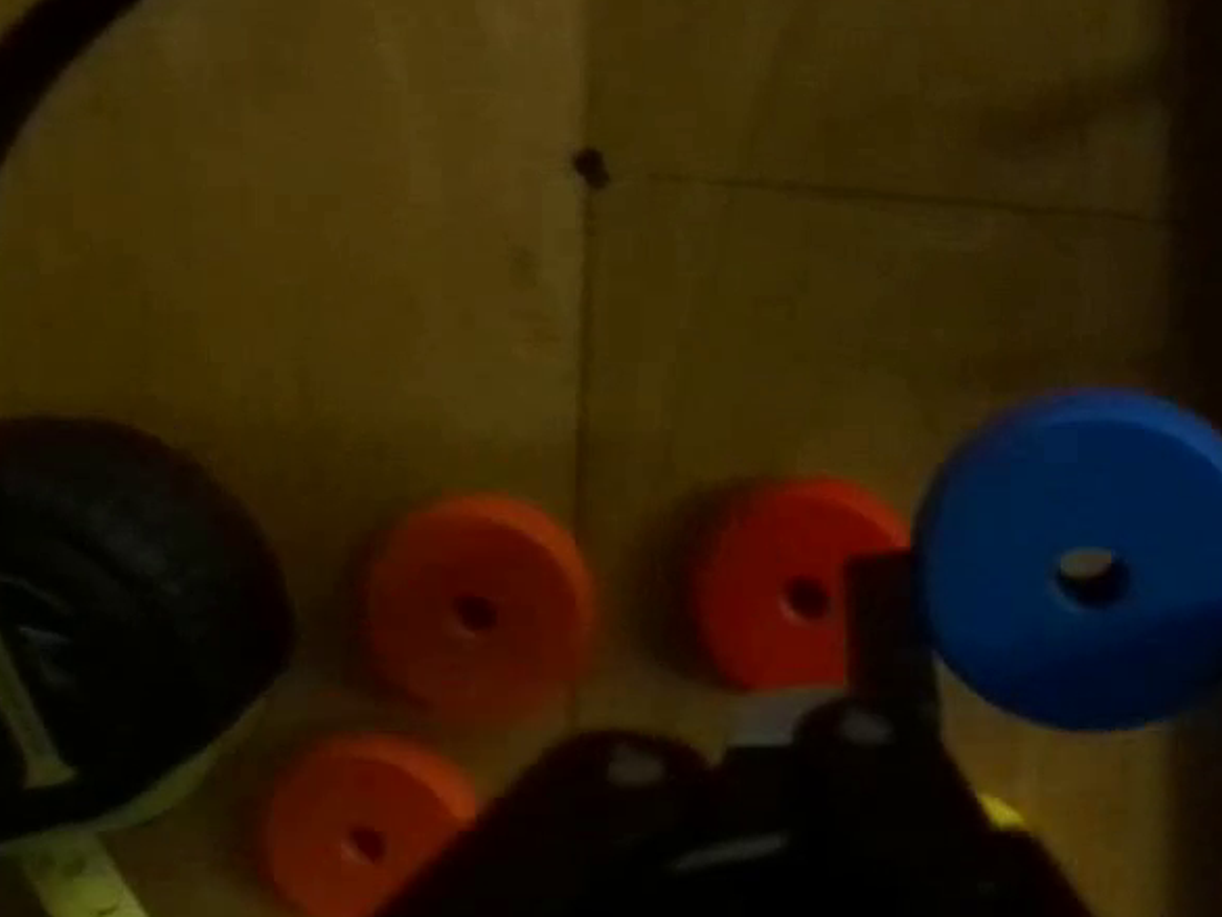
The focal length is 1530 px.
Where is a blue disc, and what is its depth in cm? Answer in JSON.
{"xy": [1093, 543], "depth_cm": 16.2}
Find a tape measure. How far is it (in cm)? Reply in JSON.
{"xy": [88, 899], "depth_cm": 26.4}
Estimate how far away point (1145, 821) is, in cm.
26.1
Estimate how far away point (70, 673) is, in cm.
22.4
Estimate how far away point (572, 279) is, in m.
0.24
